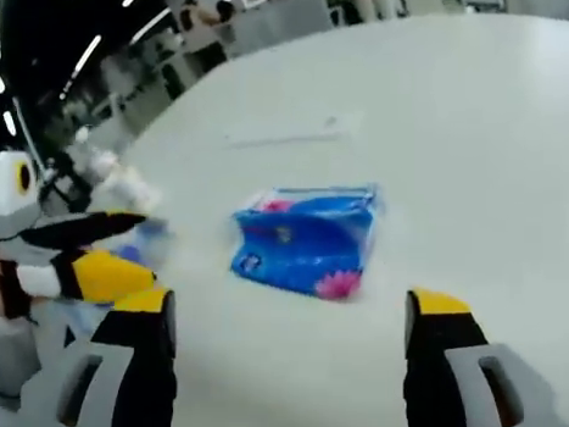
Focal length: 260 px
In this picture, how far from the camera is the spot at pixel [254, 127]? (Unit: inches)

Roughly 16.9 inches.

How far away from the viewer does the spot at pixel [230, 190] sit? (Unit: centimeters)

Roughly 33.8 centimeters.

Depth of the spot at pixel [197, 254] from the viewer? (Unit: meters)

Roughly 0.288 meters.

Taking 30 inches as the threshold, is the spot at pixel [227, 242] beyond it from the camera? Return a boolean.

False

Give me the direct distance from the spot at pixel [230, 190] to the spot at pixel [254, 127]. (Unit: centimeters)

Roughly 15.2 centimeters.

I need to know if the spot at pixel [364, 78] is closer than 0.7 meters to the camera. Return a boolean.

True

